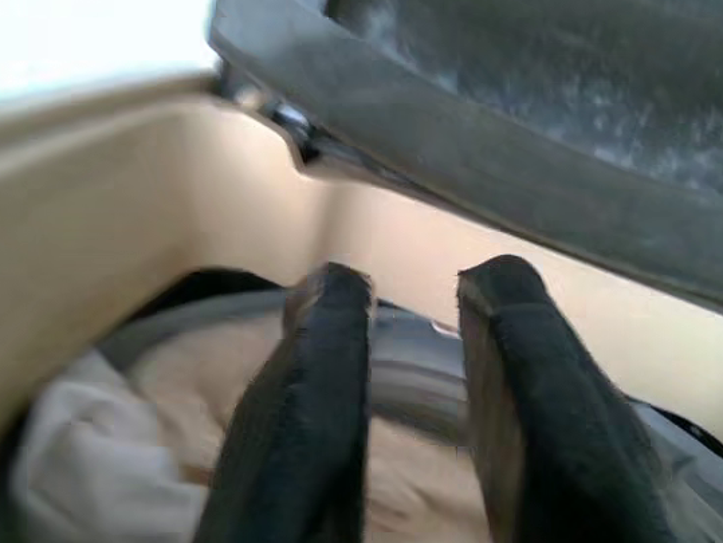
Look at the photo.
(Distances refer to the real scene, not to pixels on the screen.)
[request] Give me the direct distance from the point at (369, 39) to the point at (384, 124). Answer in a sentence.
[reply] The distance from the point at (369, 39) to the point at (384, 124) is 39 millimetres.
[request] Give me the direct distance from the point at (352, 52) to the point at (59, 117). Answer in a sentence.
[reply] The distance from the point at (352, 52) to the point at (59, 117) is 126 millimetres.
[request] Give me the direct distance from the point at (158, 91) to the point at (428, 78). Answer in a sentence.
[reply] The distance from the point at (158, 91) to the point at (428, 78) is 129 millimetres.
[request] Can you see whether the point at (428, 78) or the point at (59, 117) is farther from the camera? Answer in a sentence.
[reply] Of the point at (428, 78) and the point at (59, 117), the camera is farther from the point at (428, 78).
[request] From the camera, how far is the point at (369, 39)? Answer in a sentence.
[reply] In camera coordinates, the point at (369, 39) has a depth of 248 millimetres.
[request] I want to know how far the point at (352, 52) is from the camera. Answer in a sentence.
[reply] Relative to the camera, the point at (352, 52) sits at a depth of 249 millimetres.
